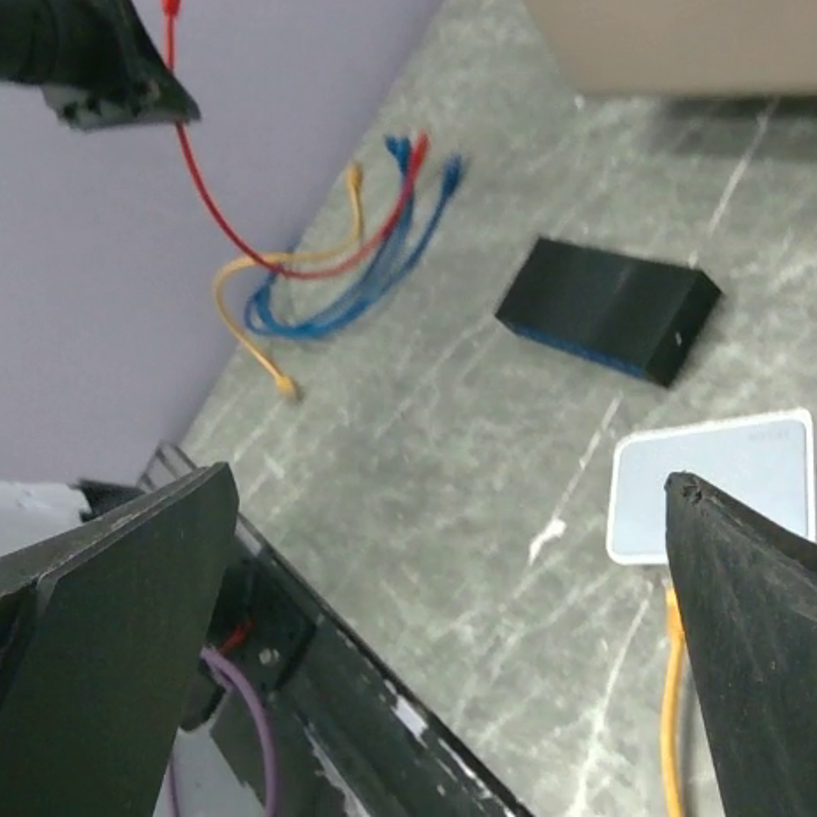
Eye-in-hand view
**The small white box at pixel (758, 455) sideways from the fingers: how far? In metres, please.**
Looks like 0.138 m right.

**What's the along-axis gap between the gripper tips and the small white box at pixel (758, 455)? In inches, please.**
5.0 in from the fingertips.

